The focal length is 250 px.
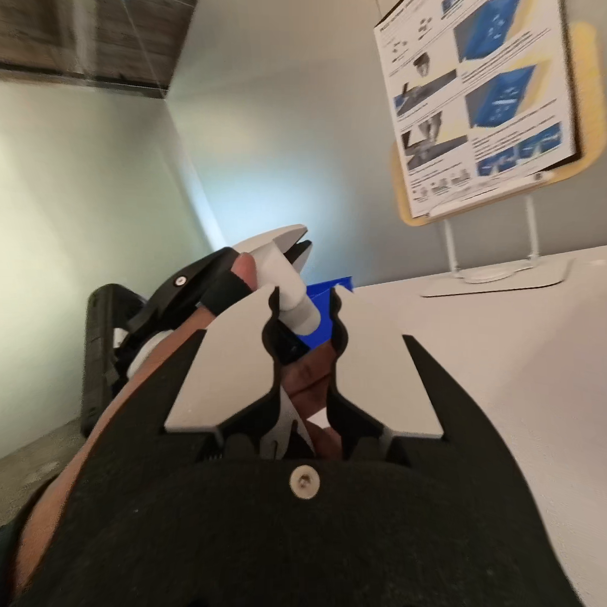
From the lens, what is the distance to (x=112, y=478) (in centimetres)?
5.2

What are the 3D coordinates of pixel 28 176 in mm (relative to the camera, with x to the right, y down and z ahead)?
(-1064, -493, 986)

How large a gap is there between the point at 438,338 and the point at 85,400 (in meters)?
0.39

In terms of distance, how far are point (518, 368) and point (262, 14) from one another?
3.630 ft

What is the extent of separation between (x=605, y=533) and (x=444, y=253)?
24.91 inches

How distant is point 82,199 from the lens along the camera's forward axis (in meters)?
1.09

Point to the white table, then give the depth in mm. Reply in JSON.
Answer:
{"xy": [476, 345], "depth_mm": 316}

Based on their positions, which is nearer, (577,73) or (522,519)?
(522,519)

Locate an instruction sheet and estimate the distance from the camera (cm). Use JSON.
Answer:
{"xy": [473, 108], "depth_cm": 48.5}

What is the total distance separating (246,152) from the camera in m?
1.03

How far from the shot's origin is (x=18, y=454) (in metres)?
0.91

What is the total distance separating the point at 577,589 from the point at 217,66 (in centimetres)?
140.2

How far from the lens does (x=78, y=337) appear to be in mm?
1039

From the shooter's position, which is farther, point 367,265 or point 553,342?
point 367,265

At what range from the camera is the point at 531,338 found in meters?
0.29

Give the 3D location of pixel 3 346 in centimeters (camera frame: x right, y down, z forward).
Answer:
(-106.3, 15.1, 90.2)

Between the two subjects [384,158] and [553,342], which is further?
[384,158]

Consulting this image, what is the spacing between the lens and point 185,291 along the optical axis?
0.14 m

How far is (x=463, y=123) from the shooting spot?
1.644ft
